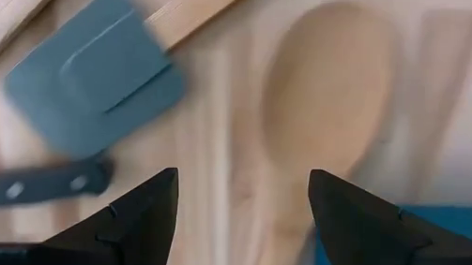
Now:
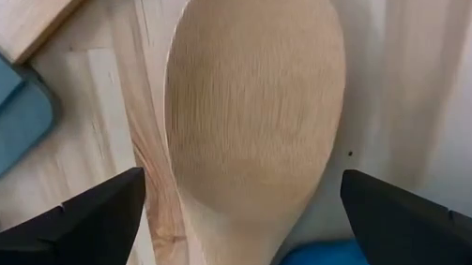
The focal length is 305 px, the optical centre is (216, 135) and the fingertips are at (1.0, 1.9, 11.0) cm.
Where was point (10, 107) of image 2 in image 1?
[154, 82]
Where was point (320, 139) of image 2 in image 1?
[365, 128]
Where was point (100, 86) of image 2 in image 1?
[216, 76]
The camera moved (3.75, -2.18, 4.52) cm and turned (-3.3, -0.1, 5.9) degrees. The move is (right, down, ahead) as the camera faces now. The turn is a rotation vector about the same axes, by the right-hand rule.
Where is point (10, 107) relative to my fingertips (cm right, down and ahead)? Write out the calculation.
In image 1: (154, 82)
Lens distortion: small
Without the rotation = (154, 82) rotated by (3.3, 0.1, -5.9) degrees = (148, 70)
Parallax in x = 148 − 10 = 138 px
Pixels from centre = 148 − 216 = -68 px
Depth = (focal length × move right − pixels from centre × move ahead) ÷ parallax = (305 × 3.75 − (-68) × 4.52) ÷ 138 = (1143.75 − (-307.36)) ÷ 138 = 1451.11 ÷ 138 = 10.5 cm
Right of the camera = (x − centre x) × depth ÷ focal length = (10 − 216) × 10.5 ÷ 305 = -7.1 cm
Down from the camera = (y − centre y) × depth ÷ focal length = (107 − 135) × 10.5 ÷ 305 = -1.0 cm
Offset = (right, down, depth) − fingertips = (-7.1, -1.0, 10.5) − (1.0, 1.9, 11.0) = (-8.1, -2.9, -0.5) cm
Between the fingers? no
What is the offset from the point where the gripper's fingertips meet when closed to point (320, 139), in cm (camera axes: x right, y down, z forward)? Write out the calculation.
In image 1: (365, 128)
Lens distortion: small
Without the rotation = (365, 128) rotated by (3.3, 0.1, -5.9) degrees = (364, 95)
Parallax in x = 364 − 320 = 44 px
Pixels from centre = 364 − 216 = 148 px
Depth = (focal length × move right − pixels from centre × move ahead) ÷ parallax = (305 × 3.75 − 148 × 4.52) ÷ 44 = (1143.75 − 668.96) ÷ 44 = 474.79 ÷ 44 = 10.8 cm
Right of the camera = (x − centre x) × depth ÷ focal length = (320 − 216) × 10.8 ÷ 305 = 3.7 cm
Down from the camera = (y − centre y) × depth ÷ focal length = (139 − 135) × 10.8 ÷ 305 = 0.1 cm
Offset = (right, down, depth) − fingertips = (3.7, 0.1, 10.8) − (1.0, 1.9, 11.0) = (2.7, -1.8, -0.2) cm
Between the fingers? maybe
